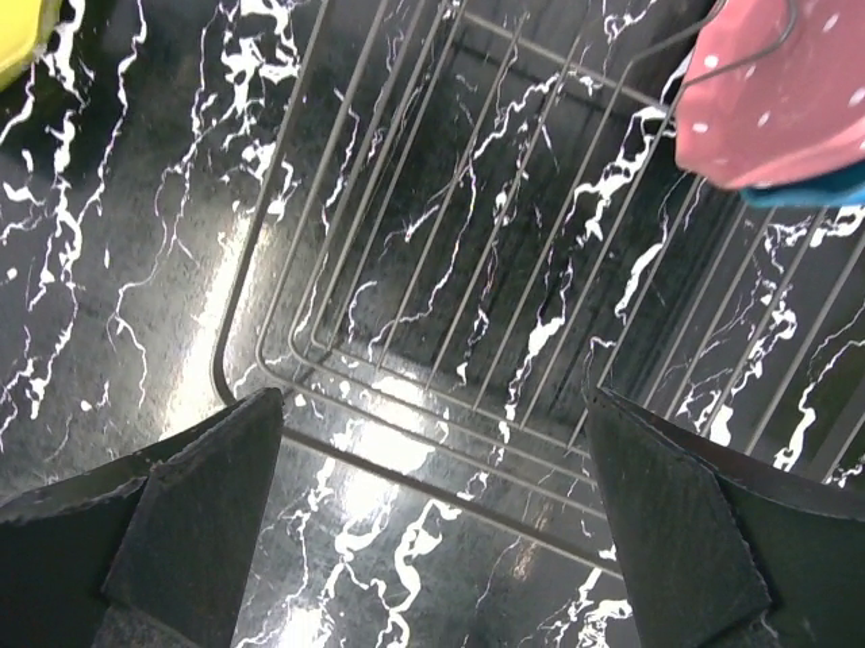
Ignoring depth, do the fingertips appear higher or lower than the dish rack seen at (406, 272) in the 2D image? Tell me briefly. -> In the 2D image, the fingertips appear lower than the dish rack seen at (406, 272).
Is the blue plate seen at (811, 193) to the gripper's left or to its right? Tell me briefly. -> My answer: right.
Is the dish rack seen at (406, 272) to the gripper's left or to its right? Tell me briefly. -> My answer: left.
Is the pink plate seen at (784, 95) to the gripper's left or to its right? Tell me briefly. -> My answer: right.
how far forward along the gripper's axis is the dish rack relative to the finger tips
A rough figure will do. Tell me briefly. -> 6 in from the fingertips.
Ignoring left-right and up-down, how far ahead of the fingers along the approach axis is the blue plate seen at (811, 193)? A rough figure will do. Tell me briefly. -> Roughly 3 in.
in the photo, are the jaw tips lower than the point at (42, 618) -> No.
